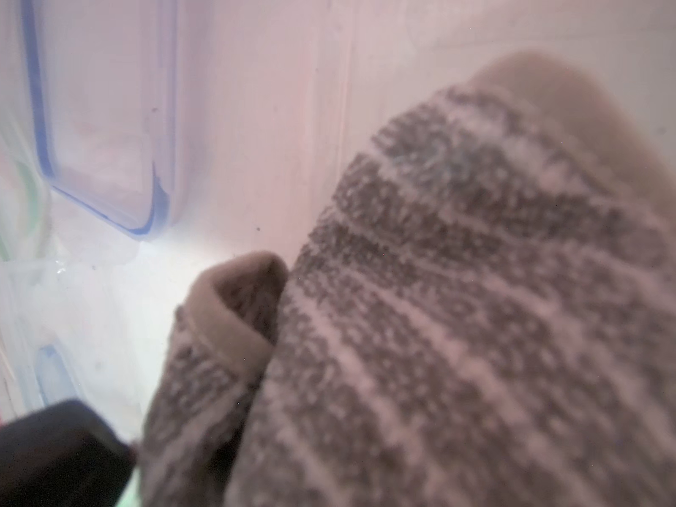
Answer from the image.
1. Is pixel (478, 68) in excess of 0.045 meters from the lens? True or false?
true
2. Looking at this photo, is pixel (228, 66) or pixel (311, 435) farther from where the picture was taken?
pixel (228, 66)
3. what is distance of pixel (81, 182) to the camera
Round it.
around 0.18 meters
